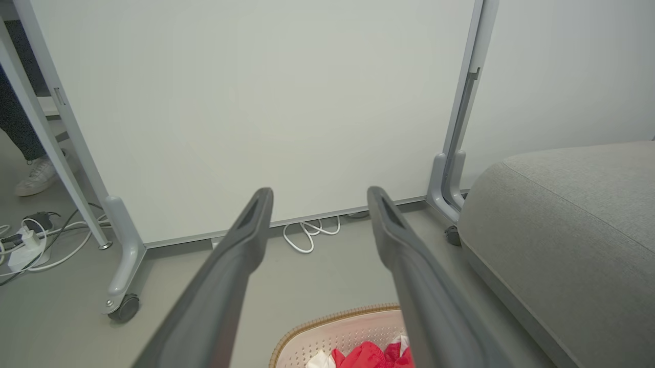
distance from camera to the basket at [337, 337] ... 45.2 cm
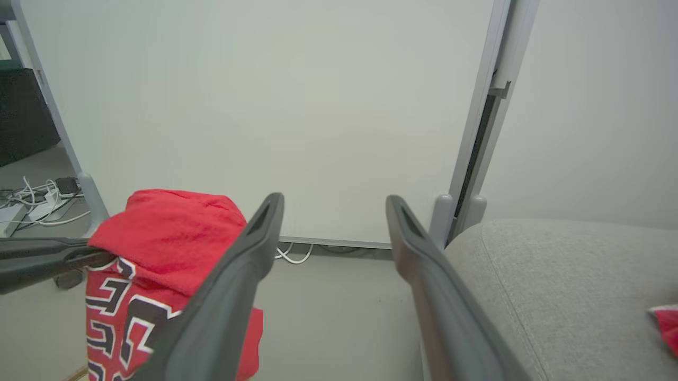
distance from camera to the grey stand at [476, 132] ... 55.4 cm
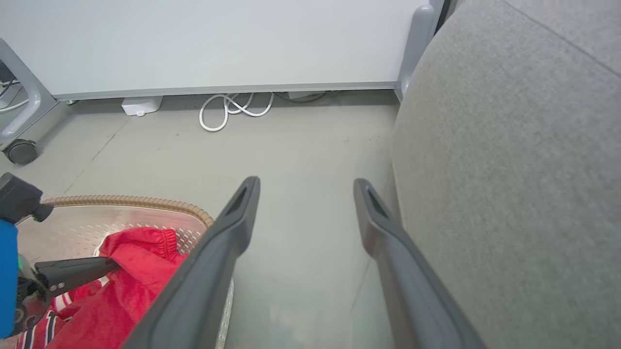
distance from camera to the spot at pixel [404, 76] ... 55.2 cm
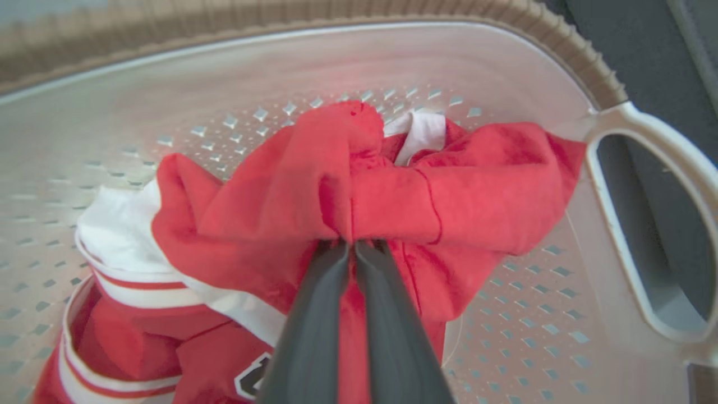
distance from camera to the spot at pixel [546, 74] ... 11.2 cm
